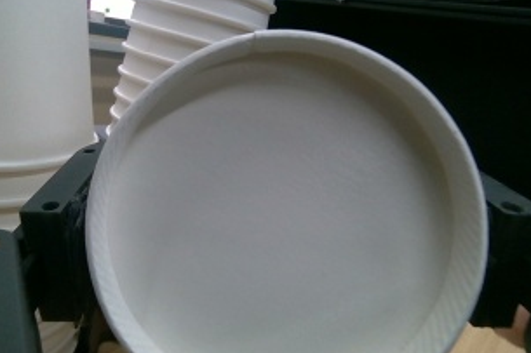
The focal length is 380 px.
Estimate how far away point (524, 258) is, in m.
0.07
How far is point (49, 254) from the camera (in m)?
0.07
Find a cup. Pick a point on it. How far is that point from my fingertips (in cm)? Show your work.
Where the fingertips would meet: pixel (251, 183), depth ≈ 11.4 cm
Cup: pixel (286, 211), depth ≈ 7.7 cm
Forward = object depth − fingertip depth = 7.7 − 11.4 = -3.7 cm
Right of the fingertips ≈ 0.4 cm
Down from the fingertips ≈ 0.3 cm
Straight-line distance = √(forward² + right² + down²) = √((-3.7)² + 0.4² + 0.3²) = 3.7 cm
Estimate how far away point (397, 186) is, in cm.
7.7
